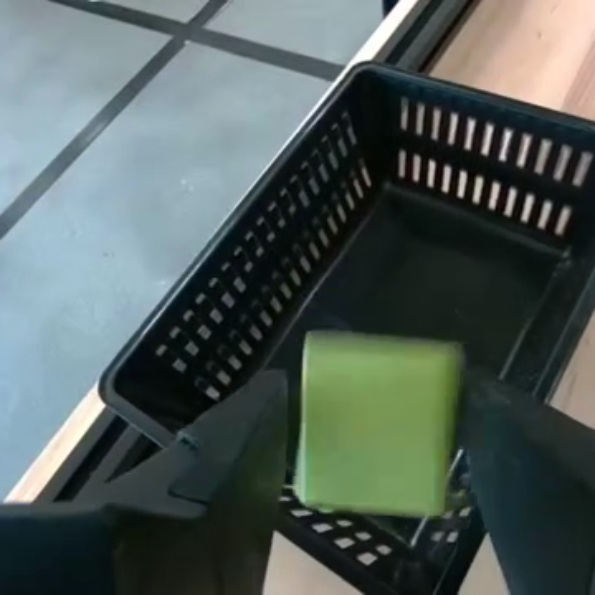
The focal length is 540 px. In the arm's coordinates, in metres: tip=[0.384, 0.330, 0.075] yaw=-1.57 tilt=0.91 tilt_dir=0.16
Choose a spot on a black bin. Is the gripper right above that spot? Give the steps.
Black bin: at (412, 314)
Going straight down, the gripper lands at: (378, 396)
Error right in the picture ~ 0.007 m
Error up in the picture ~ 0.064 m
Picture right, in the arm's axes = (cos(yaw), sin(yaw)) = (cos(-1.57), sin(-1.57)) = (0.001, -1.000)
Picture up, in the arm's axes = (-sin(yaw), cos(yaw)) = (1.000, 0.001)
Move = error right * picture right + error up * picture up = 0.007 * (0.001, -1.000) + 0.064 * (1.000, 0.001) = (0.064, -0.007) m
Goal = tip + move = (0.384, 0.330) + (0.064, -0.007) = (0.448, 0.323) m
Distance to move = sqrt(0.064**2 + (-0.007)**2) = 0.064 m
Lined up (within 0.02 m)? 0.064 >= 0.02, so no
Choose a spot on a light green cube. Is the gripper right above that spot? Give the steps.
Light green cube: at (379, 420)
Going straight down, the gripper lands at: (378, 396)
Error right in the picture ~ 0.001 m
Error up in the picture ~ -0.008 m
Picture right, in the arm's axes = (cos(yaw), sin(yaw)) = (cos(-1.57), sin(-1.57)) = (0.001, -1.000)
Picture up, in the arm's axes = (-sin(yaw), cos(yaw)) = (1.000, 0.001)
Move = error right * picture right + error up * picture up = 0.001 * (0.001, -1.000) + (-0.008) * (1.000, 0.001) = (-0.008, -0.001) m
Goal = tip + move = (0.384, 0.330) + (-0.008, -0.001) = (0.376, 0.329) m
Distance to move = sqrt((-0.008)**2 + (-0.001)**2) = 0.008 m
Lined up (within 0.02 m)? 0.008 < 0.02, so yes
